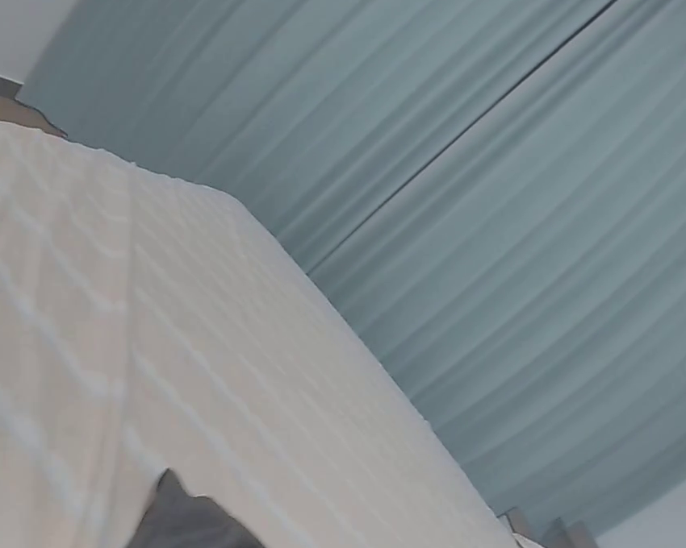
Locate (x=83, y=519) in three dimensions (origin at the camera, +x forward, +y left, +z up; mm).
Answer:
(157, 127, -121)

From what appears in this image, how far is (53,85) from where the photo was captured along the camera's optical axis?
5.472 feet

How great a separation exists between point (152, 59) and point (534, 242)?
1.628 meters

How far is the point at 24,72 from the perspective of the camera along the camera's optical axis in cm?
164.9

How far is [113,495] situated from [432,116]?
1591 millimetres

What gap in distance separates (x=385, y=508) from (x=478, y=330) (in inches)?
44.66

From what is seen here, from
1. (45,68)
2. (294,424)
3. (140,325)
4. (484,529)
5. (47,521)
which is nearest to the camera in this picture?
(47,521)

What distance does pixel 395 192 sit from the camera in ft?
5.126

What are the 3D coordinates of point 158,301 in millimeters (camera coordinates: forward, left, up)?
(399, 184, -23)

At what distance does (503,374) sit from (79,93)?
84.16 inches

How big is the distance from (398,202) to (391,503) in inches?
45.96

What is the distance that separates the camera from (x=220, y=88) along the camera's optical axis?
1.599 meters

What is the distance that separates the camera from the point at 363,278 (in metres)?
1.568

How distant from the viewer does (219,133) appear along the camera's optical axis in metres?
1.601

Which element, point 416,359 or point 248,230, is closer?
point 248,230

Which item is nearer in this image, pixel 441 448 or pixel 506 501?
pixel 441 448

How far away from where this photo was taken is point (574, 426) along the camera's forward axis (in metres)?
1.577

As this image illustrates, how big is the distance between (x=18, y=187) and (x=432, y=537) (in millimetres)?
740

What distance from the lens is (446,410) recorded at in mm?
1576

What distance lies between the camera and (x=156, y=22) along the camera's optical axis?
1.608 metres

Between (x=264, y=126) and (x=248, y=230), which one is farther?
(x=264, y=126)

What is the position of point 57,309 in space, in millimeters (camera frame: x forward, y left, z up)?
(261, 206, -17)

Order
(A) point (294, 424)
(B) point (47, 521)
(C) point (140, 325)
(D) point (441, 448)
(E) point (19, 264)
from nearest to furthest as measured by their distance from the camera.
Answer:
(B) point (47, 521) < (E) point (19, 264) < (C) point (140, 325) < (A) point (294, 424) < (D) point (441, 448)
